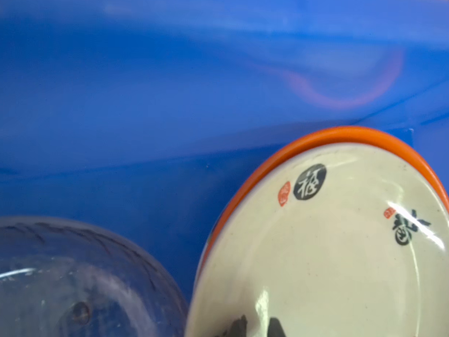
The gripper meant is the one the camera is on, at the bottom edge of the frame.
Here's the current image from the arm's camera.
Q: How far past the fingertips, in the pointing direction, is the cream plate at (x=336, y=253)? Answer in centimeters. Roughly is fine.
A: about 3 centimeters
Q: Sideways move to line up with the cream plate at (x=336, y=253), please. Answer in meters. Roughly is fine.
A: 0.04 meters right
